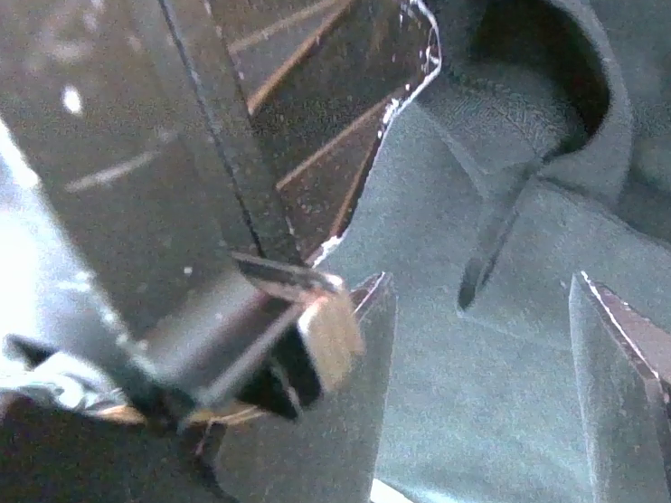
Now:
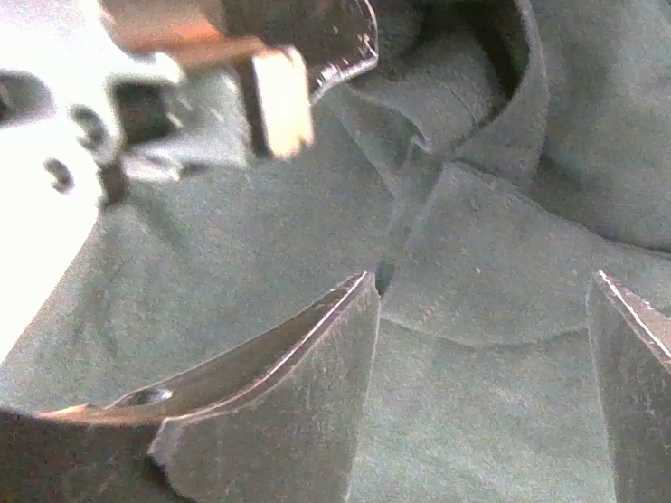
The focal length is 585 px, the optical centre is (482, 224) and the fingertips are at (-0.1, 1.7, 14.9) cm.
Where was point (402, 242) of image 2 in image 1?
[487, 254]
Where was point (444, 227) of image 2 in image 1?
[529, 242]
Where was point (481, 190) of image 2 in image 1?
[566, 208]
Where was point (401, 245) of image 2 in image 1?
[486, 256]
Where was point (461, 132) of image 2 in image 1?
[546, 150]
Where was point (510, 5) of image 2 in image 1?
[586, 40]
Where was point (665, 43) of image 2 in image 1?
out of view
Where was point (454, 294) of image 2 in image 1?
[537, 305]
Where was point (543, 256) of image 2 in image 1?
[629, 274]
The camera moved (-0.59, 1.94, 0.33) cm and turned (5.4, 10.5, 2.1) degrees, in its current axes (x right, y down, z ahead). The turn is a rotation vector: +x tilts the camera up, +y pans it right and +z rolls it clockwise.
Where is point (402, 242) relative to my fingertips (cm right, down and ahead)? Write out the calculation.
Match in image 1: (487, 254)
Lens distortion: small
With the camera's turn undone = (487, 254) rotated by (-5.4, -10.5, -2.1) degrees = (380, 313)
Disparity in y = 313 - 242 = 71 px
Pixels from centre = 313 - 224 = 89 px
Depth = (focal length * move down - pixels from centre * move ahead) / disparity = (585 * 1.94 - 89 * 0.33) / 71 = (1134.9 - 29.37) / 71 = 1105.53 / 71 = 15.6 cm
Right of the camera = (x - centre x) * depth / focal length = (402 - 482) * 15.6 / 585 = -2.1 cm
Down from the camera = (y - centre y) * depth / focal length = (242 - 224) * 15.6 / 585 = 0.5 cm
From the fingertips = (right, down, depth) - fingertips = (-2.1, 0.5, 15.6) - (-0.1, 1.7, 14.9) = (-2.0, -1.2, 0.7) cm
Would the fingertips close on that exact spot? maybe
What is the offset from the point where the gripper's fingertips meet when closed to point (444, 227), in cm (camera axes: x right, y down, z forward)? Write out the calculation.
Match in image 1: (529, 242)
Lens distortion: small
With the camera's turn undone = (529, 242) rotated by (-5.4, -10.5, -2.1) degrees = (423, 298)
Disparity in y = 298 - 227 = 71 px
Pixels from centre = 298 - 224 = 74 px
Depth = (focal length * move down - pixels from centre * move ahead) / disparity = (585 * 1.94 - 74 * 0.33) / 71 = (1134.9 - 24.42) / 71 = 1110.48 / 71 = 15.6 cm
Right of the camera = (x - centre x) * depth / focal length = (444 - 482) * 15.6 / 585 = -1.0 cm
Down from the camera = (y - centre y) * depth / focal length = (227 - 224) * 15.6 / 585 = 0.1 cm
From the fingertips = (right, down, depth) - fingertips = (-1.0, 0.1, 15.6) - (-0.1, 1.7, 14.9) = (-0.9, -1.6, 0.7) cm
Would the fingertips close on that exact spot? no
